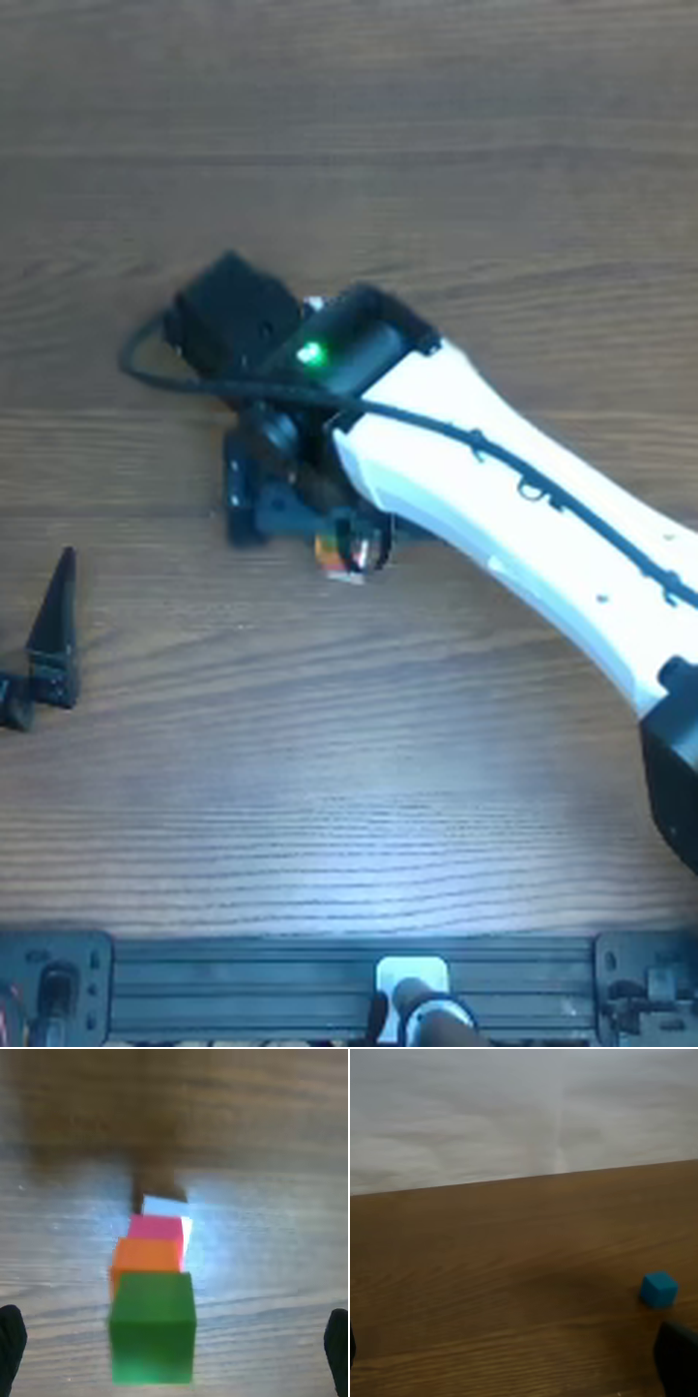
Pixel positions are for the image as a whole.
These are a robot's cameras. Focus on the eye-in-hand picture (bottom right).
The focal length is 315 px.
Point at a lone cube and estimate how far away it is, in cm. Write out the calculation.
Position in the image: (659, 1289)
Opposite edges: (659, 1272), (659, 1308)
Size in pixels = 1308 − 1272 = 36 px
Actual size ≈ 3.8 cm
Distance = focal length × actual size ÷ size in pixels = 315 × 3.8 ÷ 36 = 33.2 cm
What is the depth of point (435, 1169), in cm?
62.3
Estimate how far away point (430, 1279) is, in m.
0.386
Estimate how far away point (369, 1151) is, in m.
0.579
